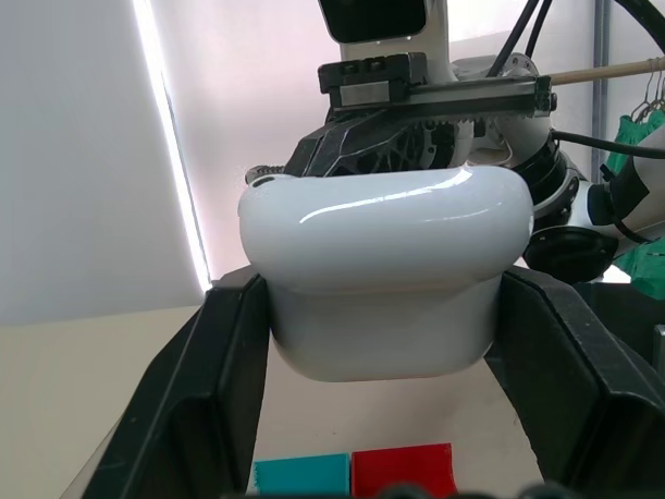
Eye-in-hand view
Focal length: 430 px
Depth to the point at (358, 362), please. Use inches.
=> About 3.7 inches from the camera.
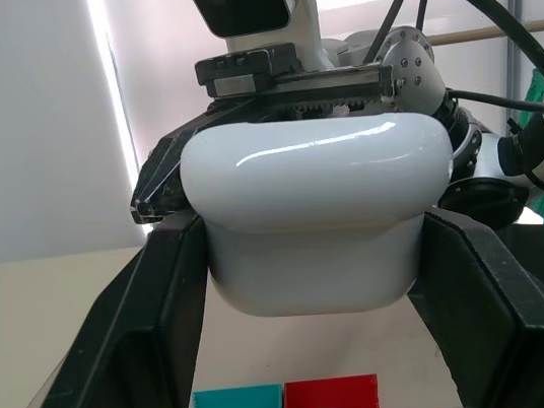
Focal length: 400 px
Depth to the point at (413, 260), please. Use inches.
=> About 3.6 inches from the camera.
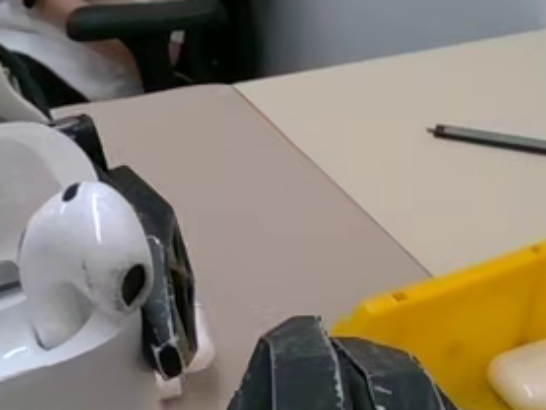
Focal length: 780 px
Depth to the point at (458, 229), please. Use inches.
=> About 21.2 inches from the camera.
